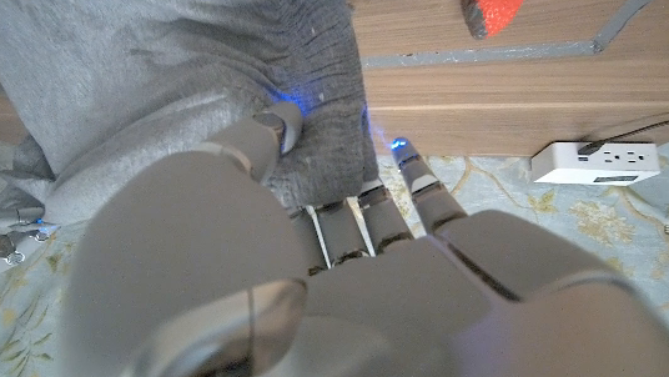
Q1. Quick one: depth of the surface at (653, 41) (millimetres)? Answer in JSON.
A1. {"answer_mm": 280}

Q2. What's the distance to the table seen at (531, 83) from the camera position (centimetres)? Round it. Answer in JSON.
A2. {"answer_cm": 35}

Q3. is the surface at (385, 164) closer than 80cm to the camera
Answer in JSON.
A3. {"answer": true}

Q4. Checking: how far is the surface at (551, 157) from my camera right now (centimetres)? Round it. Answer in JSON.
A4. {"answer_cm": 47}

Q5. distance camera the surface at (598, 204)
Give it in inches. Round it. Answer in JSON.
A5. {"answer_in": 20}

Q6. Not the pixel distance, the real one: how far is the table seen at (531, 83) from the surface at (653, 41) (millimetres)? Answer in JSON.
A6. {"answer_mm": 95}

